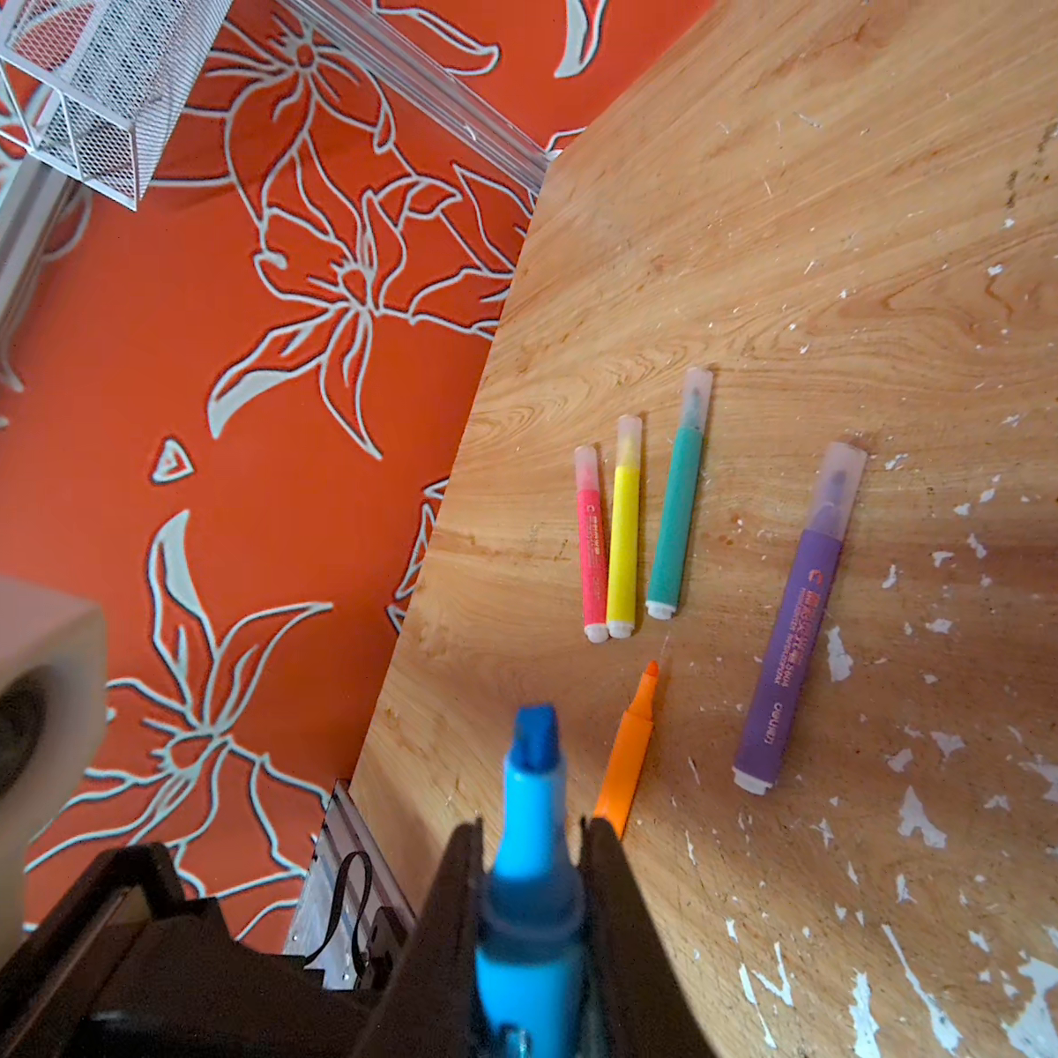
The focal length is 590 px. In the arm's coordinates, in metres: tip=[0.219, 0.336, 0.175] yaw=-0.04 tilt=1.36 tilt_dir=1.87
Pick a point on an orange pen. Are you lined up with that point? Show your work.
Orange pen: at (629, 742)
Spot straight below the gripper: (526, 850)
Error right in the picture ≈ -0.127 m (as if seen from straight overhead; perspective puts the point's pixel right of the landing spot)
Error up in the picture ≈ 0.084 m
Picture right, in the arm's axes = (cos(yaw), sin(yaw)) = (cos(-0.04), sin(-0.04)) = (0.999, -0.040)
Picture up, in the arm's axes = (-sin(yaw), cos(yaw)) = (0.040, 0.999)
Move = error right × picture right + error up × picture up = -0.127 × (0.999, -0.040) + 0.084 × (0.040, 0.999) = (-0.124, 0.089) m
Target = tip + move = (0.219, 0.336) + (-0.124, 0.089) = (0.095, 0.425) m
Length of the move = √((-0.124)² + 0.089²) = 0.153 m
Lined up (within 0.02 m)? 0.153 ≥ 0.02, so no
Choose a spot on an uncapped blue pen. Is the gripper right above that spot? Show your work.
Uncapped blue pen: at (535, 787)
Spot straight below the gripper: (526, 850)
Error right in the picture ≈ 0.023 m
Error up in the picture ≈ 0.001 m
Picture right, in the arm's axes = (cos(yaw), sin(yaw)) = (cos(-0.04), sin(-0.04)) = (0.999, -0.040)
Picture up, in the arm's axes = (-sin(yaw), cos(yaw)) = (0.040, 0.999)
Move = error right × picture right + error up × picture up = 0.023 × (0.999, -0.040) + 0.001 × (0.040, 0.999) = (0.023, 0.000) m
Target = tip + move = (0.219, 0.336) + (0.023, 0.000) = (0.242, 0.336) m
Length of the move = √(0.023² + 0.000²) = 0.023 m
Lined up (within 0.02 m)? 0.023 ≥ 0.02, so no
